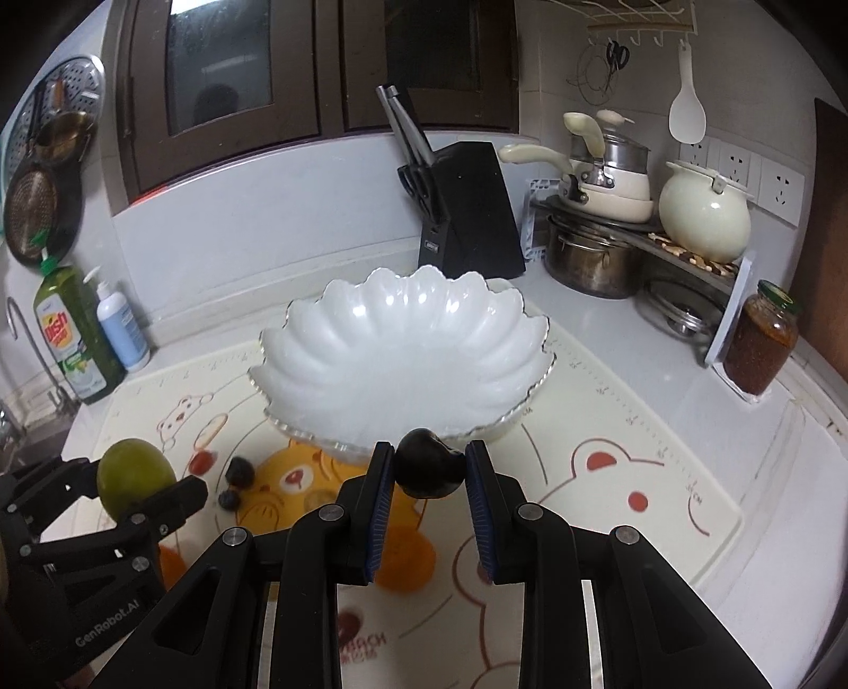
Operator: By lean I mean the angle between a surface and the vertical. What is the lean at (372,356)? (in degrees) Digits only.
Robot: 84
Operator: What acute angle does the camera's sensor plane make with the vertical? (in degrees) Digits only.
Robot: 36
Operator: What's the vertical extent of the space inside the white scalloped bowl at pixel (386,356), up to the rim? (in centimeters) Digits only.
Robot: 6
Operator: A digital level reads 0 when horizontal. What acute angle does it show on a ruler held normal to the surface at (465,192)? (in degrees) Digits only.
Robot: 1
